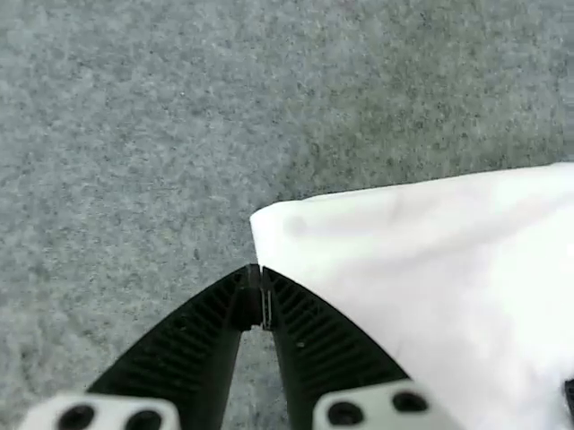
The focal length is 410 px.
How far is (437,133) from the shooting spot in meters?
0.189

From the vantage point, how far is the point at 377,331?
179 mm

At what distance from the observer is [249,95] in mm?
181

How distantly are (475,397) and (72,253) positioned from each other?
0.615ft

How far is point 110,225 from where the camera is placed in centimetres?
17.5

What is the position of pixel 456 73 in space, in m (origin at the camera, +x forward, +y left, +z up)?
(0.190, -0.083, 0.064)

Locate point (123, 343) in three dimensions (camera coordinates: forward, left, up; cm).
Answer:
(17.8, 6.6, -5.8)

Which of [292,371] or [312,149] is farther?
[312,149]

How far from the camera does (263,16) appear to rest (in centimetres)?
18.1

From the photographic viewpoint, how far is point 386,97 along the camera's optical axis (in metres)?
0.187

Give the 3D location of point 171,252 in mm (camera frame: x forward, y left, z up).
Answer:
(179, 46, -18)

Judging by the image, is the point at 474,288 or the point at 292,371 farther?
the point at 474,288

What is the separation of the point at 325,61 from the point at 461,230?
9.7 centimetres

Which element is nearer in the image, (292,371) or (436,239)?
(292,371)

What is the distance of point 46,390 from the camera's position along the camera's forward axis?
176mm

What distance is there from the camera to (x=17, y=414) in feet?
0.575

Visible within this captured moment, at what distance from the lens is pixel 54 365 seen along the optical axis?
17.6 cm

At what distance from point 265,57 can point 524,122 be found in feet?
0.412

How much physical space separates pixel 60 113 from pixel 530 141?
21.2cm

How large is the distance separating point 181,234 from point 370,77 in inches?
4.35

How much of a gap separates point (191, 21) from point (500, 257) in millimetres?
172
